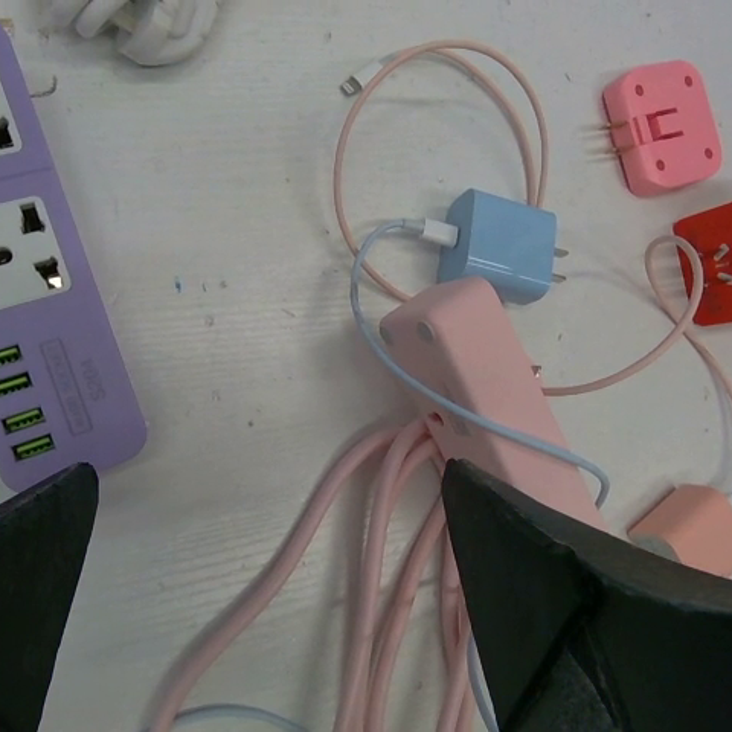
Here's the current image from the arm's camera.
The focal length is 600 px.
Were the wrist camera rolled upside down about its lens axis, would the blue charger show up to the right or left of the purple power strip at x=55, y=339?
left
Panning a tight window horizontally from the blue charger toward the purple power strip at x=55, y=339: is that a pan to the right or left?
left
